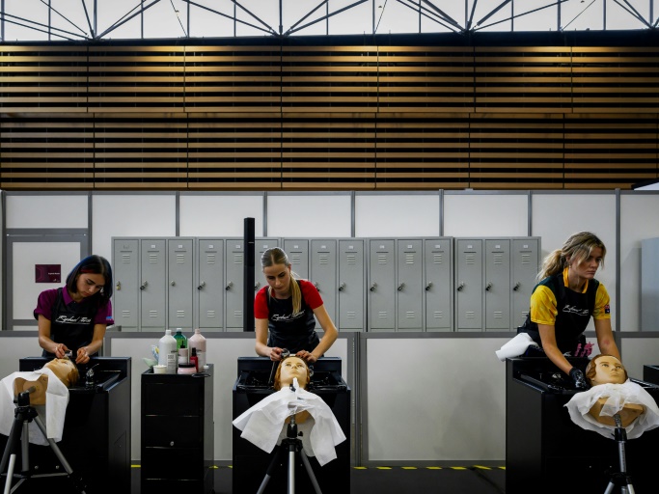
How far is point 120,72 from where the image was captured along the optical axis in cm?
677

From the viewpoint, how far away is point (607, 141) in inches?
277

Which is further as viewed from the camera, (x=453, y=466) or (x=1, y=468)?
(x=453, y=466)

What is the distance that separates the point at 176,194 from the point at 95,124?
6.49 ft

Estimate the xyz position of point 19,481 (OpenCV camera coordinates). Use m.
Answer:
(-1.58, 1.20, 2.58)

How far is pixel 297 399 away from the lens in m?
2.46

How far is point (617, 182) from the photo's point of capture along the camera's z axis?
7028 millimetres

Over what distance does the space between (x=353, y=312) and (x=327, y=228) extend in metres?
1.10

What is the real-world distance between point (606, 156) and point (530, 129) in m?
1.08

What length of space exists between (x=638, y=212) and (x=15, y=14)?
8268 millimetres

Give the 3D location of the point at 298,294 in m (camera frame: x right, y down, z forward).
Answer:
(-0.19, 0.30, 3.21)

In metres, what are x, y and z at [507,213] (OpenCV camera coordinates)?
(2.03, -0.38, 5.91)

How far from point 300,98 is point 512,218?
312 cm

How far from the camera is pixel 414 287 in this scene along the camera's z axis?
5.39 metres

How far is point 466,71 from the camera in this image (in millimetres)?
6928

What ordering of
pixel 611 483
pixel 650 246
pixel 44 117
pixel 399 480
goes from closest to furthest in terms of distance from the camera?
1. pixel 611 483
2. pixel 399 480
3. pixel 650 246
4. pixel 44 117

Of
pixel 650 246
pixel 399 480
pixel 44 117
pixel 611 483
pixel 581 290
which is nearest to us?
pixel 611 483

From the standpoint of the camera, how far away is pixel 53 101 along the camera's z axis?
674 cm

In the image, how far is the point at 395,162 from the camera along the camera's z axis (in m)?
6.90

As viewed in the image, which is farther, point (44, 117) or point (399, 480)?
point (44, 117)

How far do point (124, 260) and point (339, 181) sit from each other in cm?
295

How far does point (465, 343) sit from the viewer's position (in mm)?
4342

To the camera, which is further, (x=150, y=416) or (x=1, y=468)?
(x=150, y=416)
